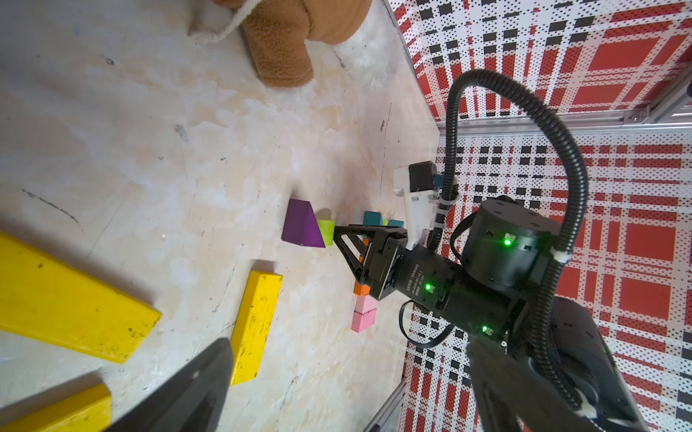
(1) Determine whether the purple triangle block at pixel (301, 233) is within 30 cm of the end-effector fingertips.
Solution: yes
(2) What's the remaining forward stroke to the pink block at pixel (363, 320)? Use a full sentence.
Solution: Only counting the approach direction, the pink block at pixel (363, 320) is forward of the fingertip plane by 22.4 cm.
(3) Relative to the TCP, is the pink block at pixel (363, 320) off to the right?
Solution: yes
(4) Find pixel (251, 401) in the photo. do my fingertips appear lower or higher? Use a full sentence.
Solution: The fingertips are higher in the photo.
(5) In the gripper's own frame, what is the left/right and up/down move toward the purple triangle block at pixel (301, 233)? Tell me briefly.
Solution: It's 4.7 cm left and 3.7 cm down.
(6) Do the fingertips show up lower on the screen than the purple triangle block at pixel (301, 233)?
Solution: Yes.
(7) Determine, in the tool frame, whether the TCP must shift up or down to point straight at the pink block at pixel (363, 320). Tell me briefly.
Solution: Go down.
